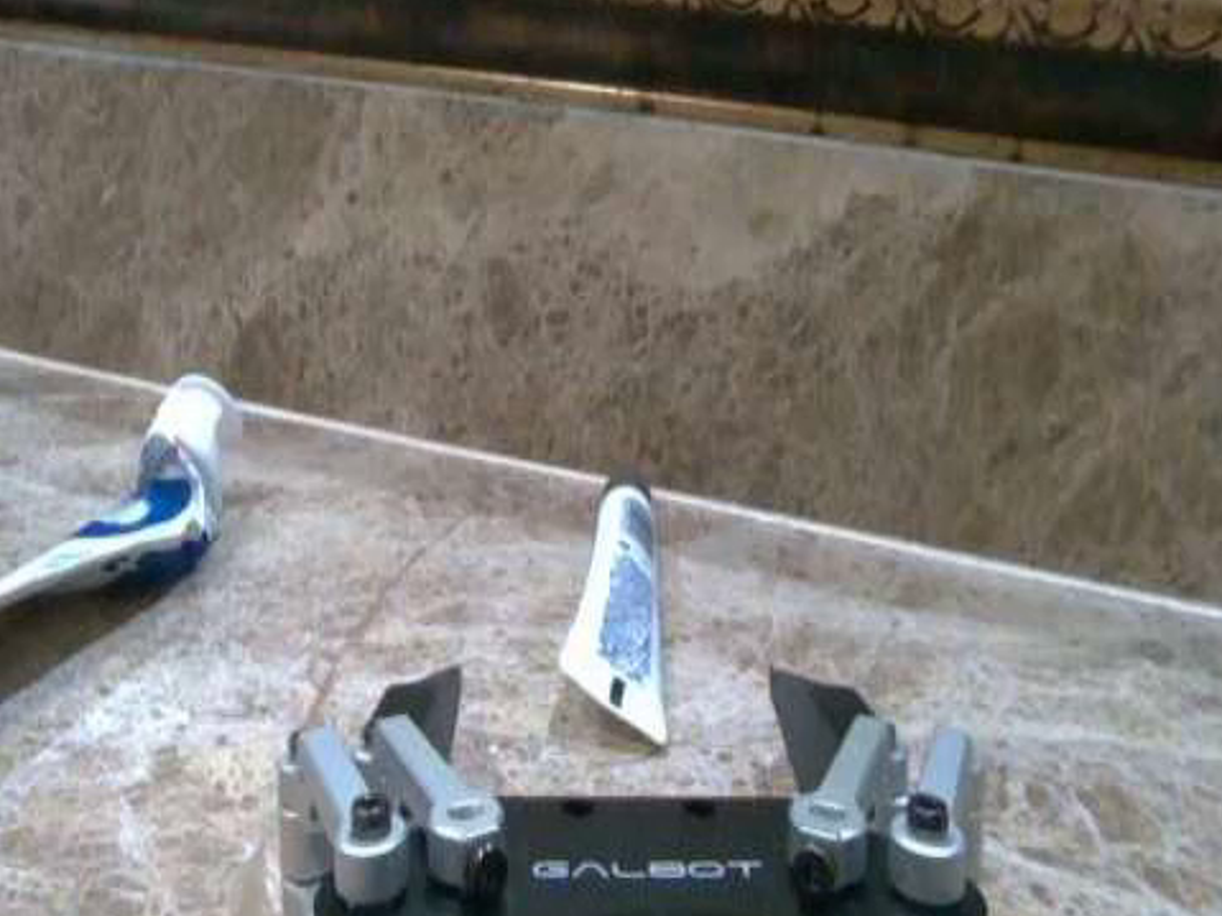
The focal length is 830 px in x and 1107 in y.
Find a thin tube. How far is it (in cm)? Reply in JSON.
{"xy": [613, 611], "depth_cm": 26.0}
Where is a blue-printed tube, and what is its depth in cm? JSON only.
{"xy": [88, 547], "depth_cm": 25.6}
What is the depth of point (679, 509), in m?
0.365
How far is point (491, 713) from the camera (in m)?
0.236
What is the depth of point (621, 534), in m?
0.295
